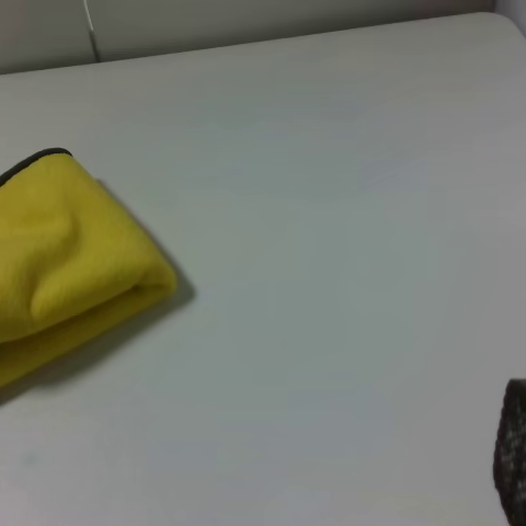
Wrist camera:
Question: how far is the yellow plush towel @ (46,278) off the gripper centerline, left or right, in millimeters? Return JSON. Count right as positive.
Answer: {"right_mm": -106}

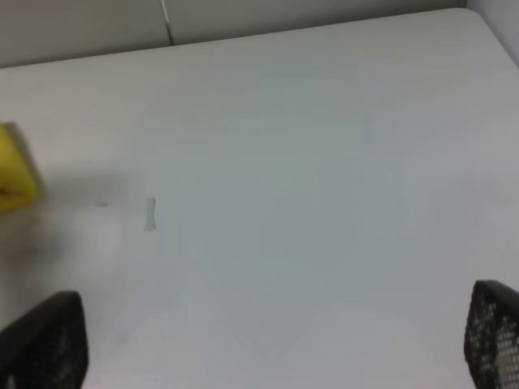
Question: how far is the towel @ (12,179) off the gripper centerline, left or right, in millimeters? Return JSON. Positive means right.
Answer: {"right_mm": -241}

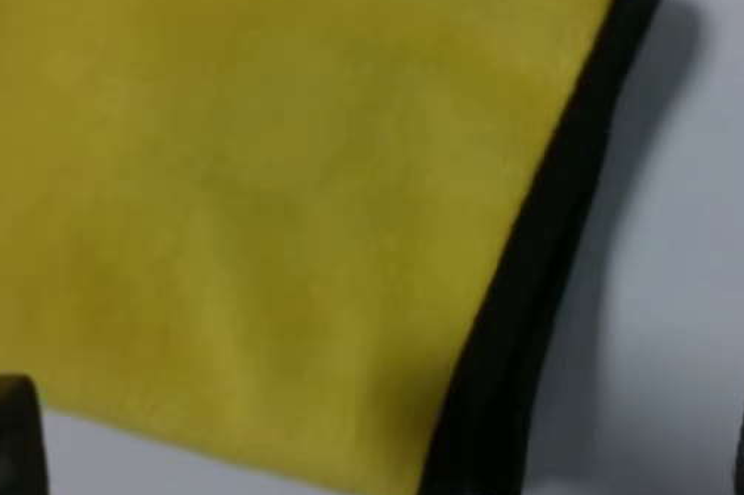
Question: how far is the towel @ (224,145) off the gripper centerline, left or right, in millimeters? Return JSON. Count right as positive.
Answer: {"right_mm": -32}

